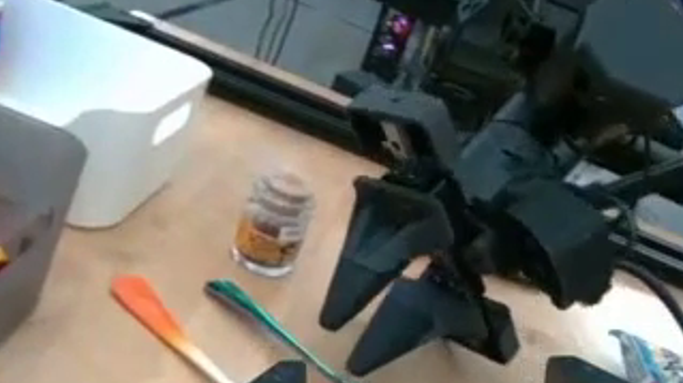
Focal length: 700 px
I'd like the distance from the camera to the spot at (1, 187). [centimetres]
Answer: About 32.6 centimeters from the camera.
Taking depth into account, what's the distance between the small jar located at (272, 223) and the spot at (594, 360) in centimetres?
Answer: 24.8 centimeters
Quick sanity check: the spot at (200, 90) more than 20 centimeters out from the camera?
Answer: Yes.
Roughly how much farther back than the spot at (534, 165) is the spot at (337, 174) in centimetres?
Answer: 25.2 centimeters behind.
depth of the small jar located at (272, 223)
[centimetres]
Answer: Approximately 41.5 centimeters.
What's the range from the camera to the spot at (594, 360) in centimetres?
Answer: 47.5 centimeters.
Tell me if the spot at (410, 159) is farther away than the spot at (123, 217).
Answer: No.
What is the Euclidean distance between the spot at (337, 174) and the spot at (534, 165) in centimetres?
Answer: Around 27.3 centimeters.
